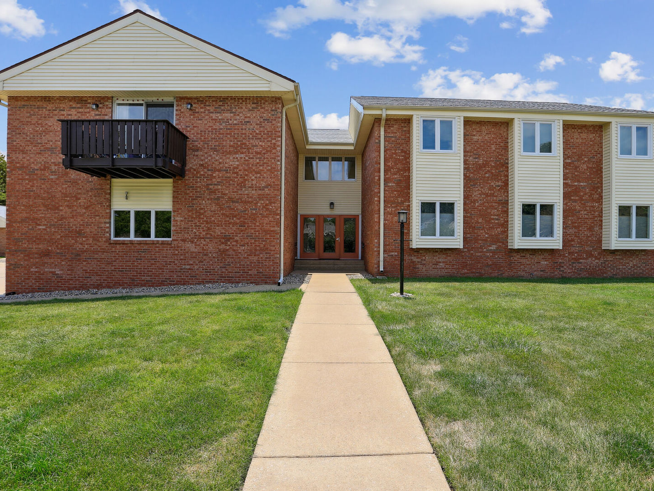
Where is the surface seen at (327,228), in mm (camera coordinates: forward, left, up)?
(16131, -28, 752)

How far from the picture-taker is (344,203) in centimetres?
1612

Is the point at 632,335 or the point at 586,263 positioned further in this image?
the point at 586,263

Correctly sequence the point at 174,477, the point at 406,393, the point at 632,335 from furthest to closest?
1. the point at 632,335
2. the point at 406,393
3. the point at 174,477

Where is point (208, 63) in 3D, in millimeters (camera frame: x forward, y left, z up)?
(10110, 3334, 5112)

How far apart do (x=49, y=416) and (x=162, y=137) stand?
772cm

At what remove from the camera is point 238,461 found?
92.9 inches

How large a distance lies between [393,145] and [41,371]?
35.3 ft

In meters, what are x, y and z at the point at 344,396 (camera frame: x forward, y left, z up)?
(3.40, -0.17, -1.44)

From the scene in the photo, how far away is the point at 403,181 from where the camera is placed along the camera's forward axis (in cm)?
1195

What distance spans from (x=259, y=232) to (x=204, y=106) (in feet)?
13.0

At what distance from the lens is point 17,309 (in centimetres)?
731

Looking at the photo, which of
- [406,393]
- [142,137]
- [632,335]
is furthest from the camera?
[142,137]

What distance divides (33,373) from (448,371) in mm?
4355

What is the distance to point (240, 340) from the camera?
4.80m

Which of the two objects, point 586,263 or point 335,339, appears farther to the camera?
point 586,263

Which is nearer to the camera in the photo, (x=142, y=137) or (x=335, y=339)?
(x=335, y=339)

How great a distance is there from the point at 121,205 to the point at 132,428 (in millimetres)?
9391

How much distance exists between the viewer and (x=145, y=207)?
10486 mm

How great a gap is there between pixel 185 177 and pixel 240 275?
3191 mm

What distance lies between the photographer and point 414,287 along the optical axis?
9.43 m

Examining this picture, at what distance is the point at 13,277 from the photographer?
1049 centimetres

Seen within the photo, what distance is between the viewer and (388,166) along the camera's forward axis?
11920 mm
